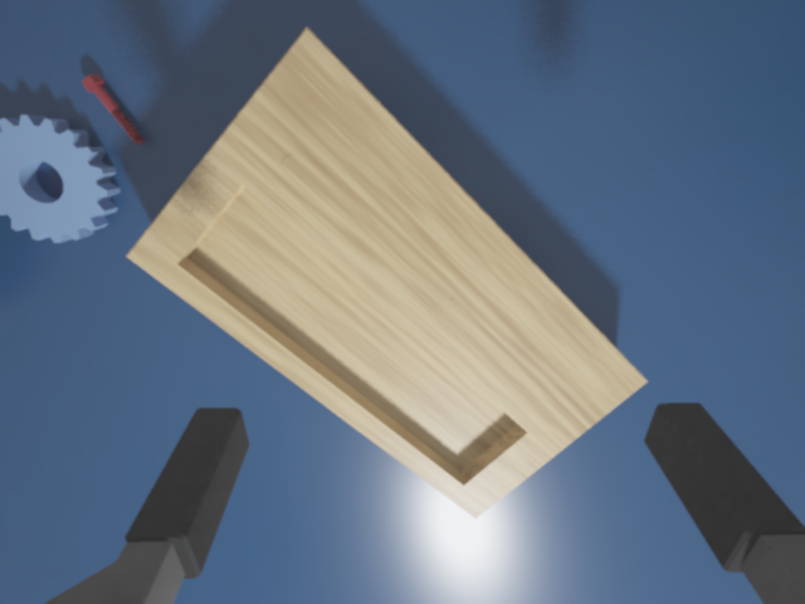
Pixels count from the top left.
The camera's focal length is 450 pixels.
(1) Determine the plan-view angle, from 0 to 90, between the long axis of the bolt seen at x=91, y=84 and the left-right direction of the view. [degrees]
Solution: ~58 degrees
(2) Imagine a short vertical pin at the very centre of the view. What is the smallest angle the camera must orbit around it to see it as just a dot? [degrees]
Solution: ~20 degrees
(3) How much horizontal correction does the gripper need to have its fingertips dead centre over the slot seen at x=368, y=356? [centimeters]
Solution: ~1.9 centimetres
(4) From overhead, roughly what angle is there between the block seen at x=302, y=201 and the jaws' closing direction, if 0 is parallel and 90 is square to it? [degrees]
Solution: ~44 degrees
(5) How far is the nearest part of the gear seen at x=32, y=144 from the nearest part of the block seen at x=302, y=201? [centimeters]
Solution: ~1.5 centimetres
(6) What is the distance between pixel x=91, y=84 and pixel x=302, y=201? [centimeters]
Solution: ~6.8 centimetres
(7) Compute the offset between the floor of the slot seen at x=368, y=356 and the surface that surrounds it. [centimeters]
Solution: ~0.7 centimetres
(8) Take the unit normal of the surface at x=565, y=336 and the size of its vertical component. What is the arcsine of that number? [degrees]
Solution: ~90 degrees
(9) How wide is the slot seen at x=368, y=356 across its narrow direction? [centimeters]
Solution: ~3.0 centimetres
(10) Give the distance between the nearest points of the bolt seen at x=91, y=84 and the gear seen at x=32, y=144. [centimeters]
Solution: ~1.0 centimetres
